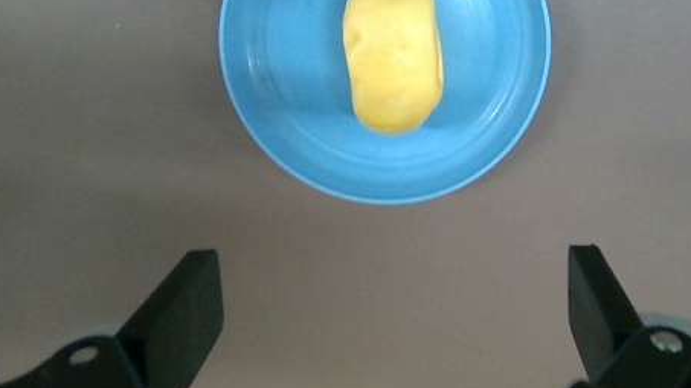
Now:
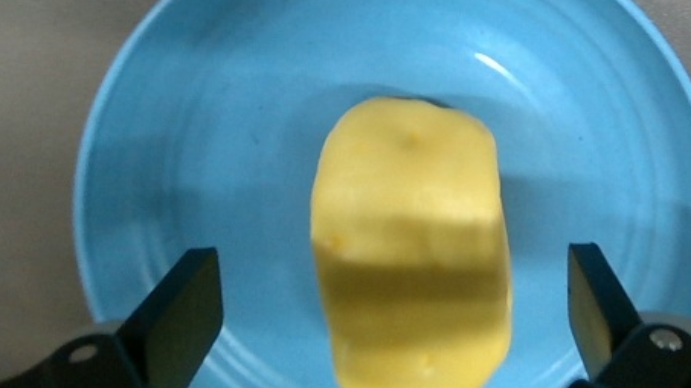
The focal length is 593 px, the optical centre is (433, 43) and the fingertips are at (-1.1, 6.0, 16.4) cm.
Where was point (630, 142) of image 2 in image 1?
[507, 0]
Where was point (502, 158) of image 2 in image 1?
[440, 9]
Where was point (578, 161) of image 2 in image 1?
[480, 9]
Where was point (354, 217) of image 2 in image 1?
[364, 25]
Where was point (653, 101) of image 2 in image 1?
out of view
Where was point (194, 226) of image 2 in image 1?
[278, 47]
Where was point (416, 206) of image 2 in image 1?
[394, 20]
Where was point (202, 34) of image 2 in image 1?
out of view
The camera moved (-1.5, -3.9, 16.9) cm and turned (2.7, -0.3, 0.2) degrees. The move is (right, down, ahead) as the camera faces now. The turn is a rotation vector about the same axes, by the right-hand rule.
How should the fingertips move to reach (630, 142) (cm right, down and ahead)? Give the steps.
Same point in image 1: (507, 0)
Lens distortion: small
Corrected for the turn = (507, 0) rotated by (-2.7, 0.3, -0.2) degrees = (510, 28)
Shift in x = 510 - 630 = -120 px
Pixels from centre = 510 - 433 = 77 px
Depth = (focal length * move right - pixels from centre * move ahead) / shift = (593 * (-1.5) - 77 * 16.9) / (-120) = (-889.5 - 1301.3) / (-120) = -2190.8 / (-120) = 18.3 cm
Right of the camera = (x - centre x) * depth / focal length = (630 - 433) * 18.3 / 593 = 6.1 cm
Down from the camera = (y - centre y) * depth / focal length = (142 - 43) * 18.3 / 593 = 3.1 cm
From the fingertips = (right, down, depth) - fingertips = (6.1, 3.1, 18.3) - (-1.1, 6.0, 16.4) = (7.2, -2.9, 1.9) cm
Would the fingertips close on that exact spot? no
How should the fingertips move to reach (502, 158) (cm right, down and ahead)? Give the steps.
Same point in image 1: (440, 9)
Lens distortion: small
Corrected for the turn = (440, 9) rotated by (-2.7, 0.3, -0.2) degrees = (443, 37)
Shift in y = 37 - 158 = -121 px
Pixels from centre = 37 - 43 = -6 px
Depth = (focal length * move down - pixels from centre * move ahead) / shift = (593 * (-3.9) - (-6) * 16.9) / (-121) = (-2312.7 - (-101.4)) / (-121) = -2211.3 / (-121) = 18.3 cm
Right of the camera = (x - centre x) * depth / focal length = (502 - 433) * 18.3 / 593 = 2.1 cm
Down from the camera = (y - centre y) * depth / focal length = (158 - 43) * 18.3 / 593 = 3.5 cm
From the fingertips = (right, down, depth) - fingertips = (2.1, 3.5, 18.3) - (-1.1, 6.0, 16.4) = (3.2, -2.5, 1.9) cm
Would the fingertips close on that exact spot? no
